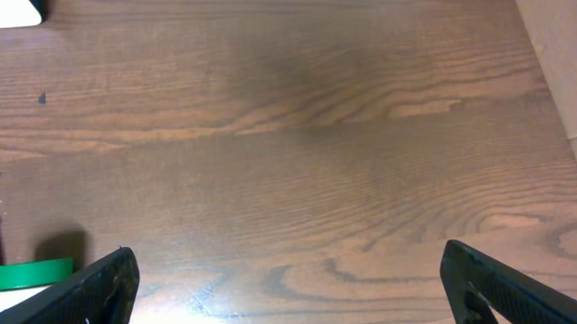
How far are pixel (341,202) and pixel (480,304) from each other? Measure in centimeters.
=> 32.1 cm.
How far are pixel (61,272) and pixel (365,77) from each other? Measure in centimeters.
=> 45.4 cm.
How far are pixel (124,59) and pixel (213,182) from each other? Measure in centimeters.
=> 22.0 cm.
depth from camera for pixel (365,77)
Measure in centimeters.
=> 44.9 cm.
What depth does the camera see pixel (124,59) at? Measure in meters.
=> 0.420 m.
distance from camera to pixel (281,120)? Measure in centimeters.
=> 42.1 cm.
